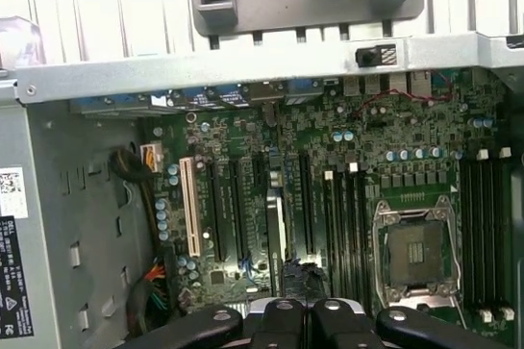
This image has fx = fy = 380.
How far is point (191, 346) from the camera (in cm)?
8.8
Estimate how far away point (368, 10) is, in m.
0.34
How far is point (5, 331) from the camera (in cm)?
19.5
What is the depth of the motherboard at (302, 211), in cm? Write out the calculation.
Actual size ≈ 31.9 cm
Opposite edges: (155, 215), (509, 206)
Apparent size = √((509 - 155)² + (215 - 206)²) = 354 px
Distance from the camera = focal length × actual size / apparent size = 380 × 31.9 / 354 = 34.2 cm
